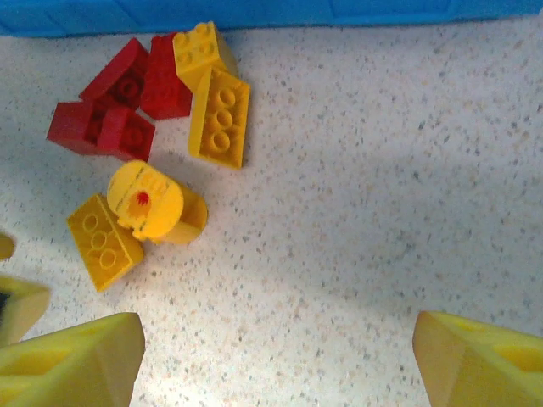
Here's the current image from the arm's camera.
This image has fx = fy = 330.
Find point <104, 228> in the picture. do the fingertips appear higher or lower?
lower

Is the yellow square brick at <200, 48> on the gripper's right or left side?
left

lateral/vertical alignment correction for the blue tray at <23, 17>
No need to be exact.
left by 217 millimeters and up by 93 millimeters

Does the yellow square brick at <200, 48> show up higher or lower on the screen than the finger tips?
higher

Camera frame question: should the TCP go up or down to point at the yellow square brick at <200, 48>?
up

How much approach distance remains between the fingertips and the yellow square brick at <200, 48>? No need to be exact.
170 millimeters

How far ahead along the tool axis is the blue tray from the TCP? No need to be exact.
256 millimeters

